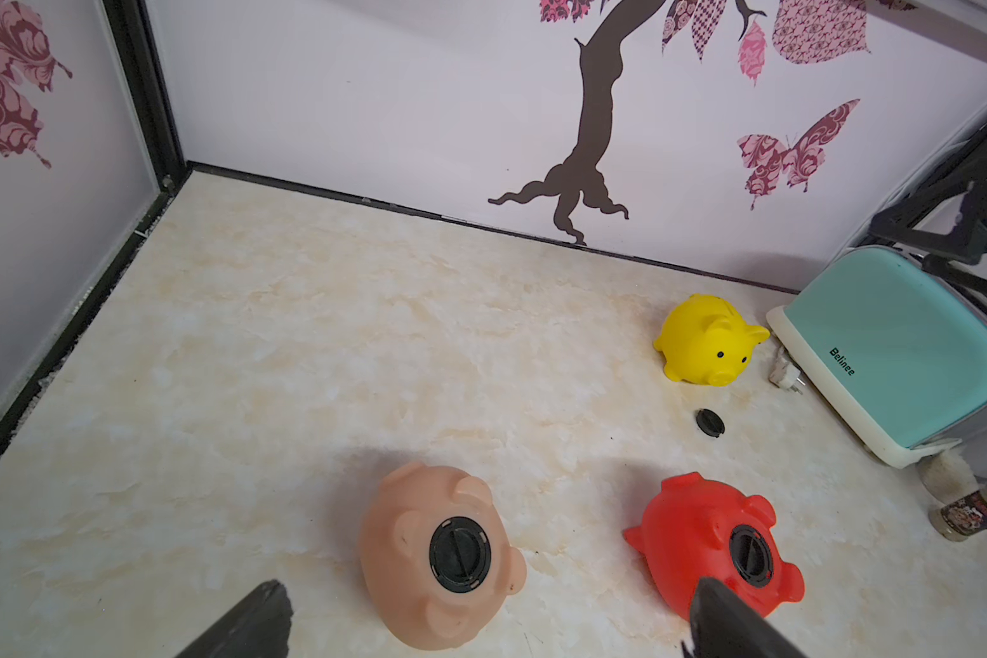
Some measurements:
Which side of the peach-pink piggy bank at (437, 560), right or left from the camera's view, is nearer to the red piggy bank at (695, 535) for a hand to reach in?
Right

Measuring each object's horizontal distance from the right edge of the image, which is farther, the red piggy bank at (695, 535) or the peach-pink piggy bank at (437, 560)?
The peach-pink piggy bank

